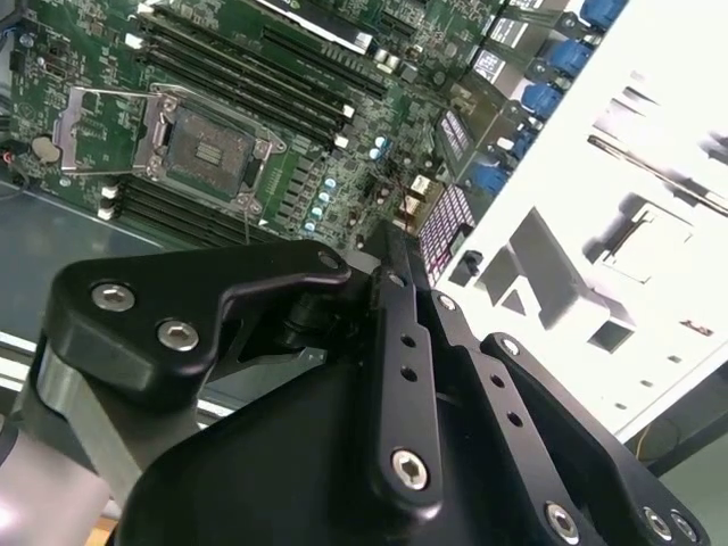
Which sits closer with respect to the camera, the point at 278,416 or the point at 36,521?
the point at 278,416

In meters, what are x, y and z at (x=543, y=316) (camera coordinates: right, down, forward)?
(0.109, 0.028, 0.270)

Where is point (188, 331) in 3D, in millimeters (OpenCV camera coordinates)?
(-28, 10, 72)

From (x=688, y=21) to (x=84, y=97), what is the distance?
1.382ft

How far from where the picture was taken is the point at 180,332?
7.1cm

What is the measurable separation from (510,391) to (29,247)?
0.364 meters

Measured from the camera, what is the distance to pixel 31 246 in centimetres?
32.8

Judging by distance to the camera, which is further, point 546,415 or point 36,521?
point 36,521

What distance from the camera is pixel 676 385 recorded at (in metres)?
0.477

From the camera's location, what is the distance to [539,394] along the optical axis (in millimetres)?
102

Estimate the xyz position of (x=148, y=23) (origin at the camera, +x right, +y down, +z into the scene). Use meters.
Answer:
(-0.137, -0.158, 0.284)

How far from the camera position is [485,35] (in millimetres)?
292

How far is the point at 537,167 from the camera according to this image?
0.185 meters

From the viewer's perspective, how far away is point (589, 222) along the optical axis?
0.374 metres

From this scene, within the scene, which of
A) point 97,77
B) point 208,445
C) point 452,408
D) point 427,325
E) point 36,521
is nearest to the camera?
point 208,445

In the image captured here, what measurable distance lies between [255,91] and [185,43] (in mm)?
53

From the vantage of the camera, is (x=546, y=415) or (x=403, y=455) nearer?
(x=403, y=455)

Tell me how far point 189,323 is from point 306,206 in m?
0.295

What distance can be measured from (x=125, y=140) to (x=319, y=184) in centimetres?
15.0

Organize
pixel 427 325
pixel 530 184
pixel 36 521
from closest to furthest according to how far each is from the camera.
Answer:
pixel 427 325 < pixel 530 184 < pixel 36 521

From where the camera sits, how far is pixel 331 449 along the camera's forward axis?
69mm

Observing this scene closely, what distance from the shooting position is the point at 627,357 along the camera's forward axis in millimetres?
460

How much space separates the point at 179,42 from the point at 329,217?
0.527 ft
